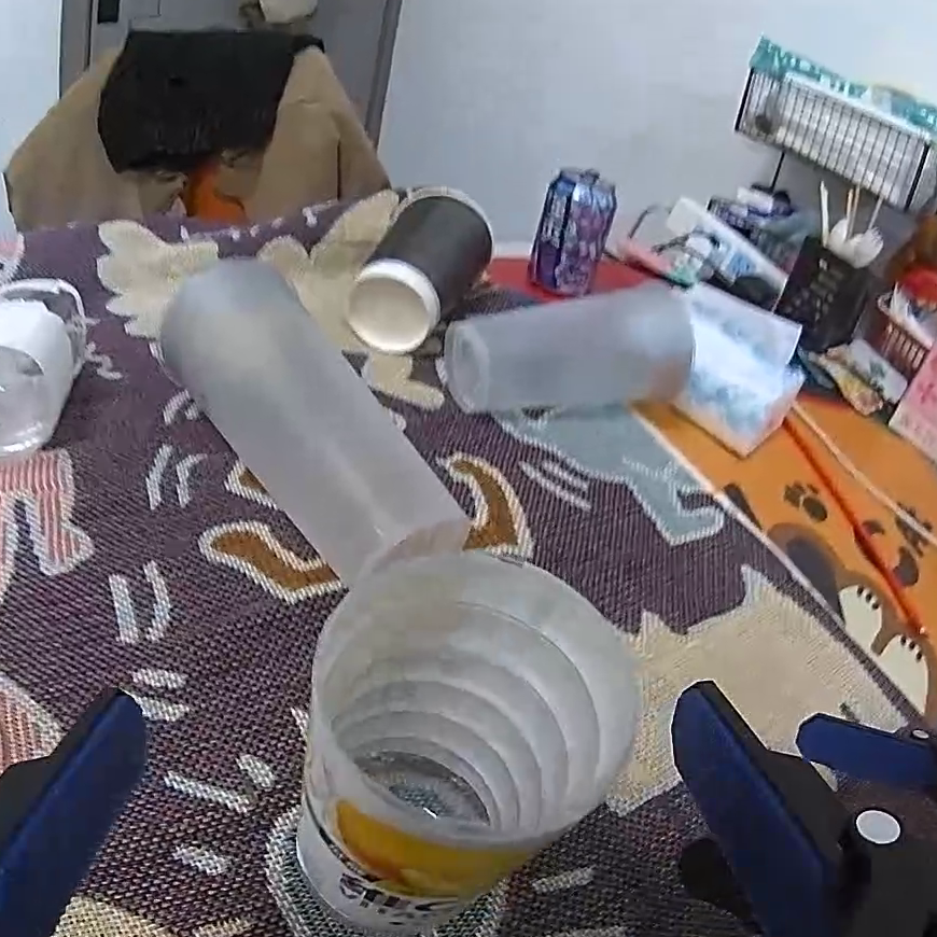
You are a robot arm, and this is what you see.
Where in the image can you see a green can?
No green can in this image.
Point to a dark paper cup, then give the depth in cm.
[423, 269], 42.6 centimetres
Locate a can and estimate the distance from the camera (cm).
[572, 231], 54.1 centimetres
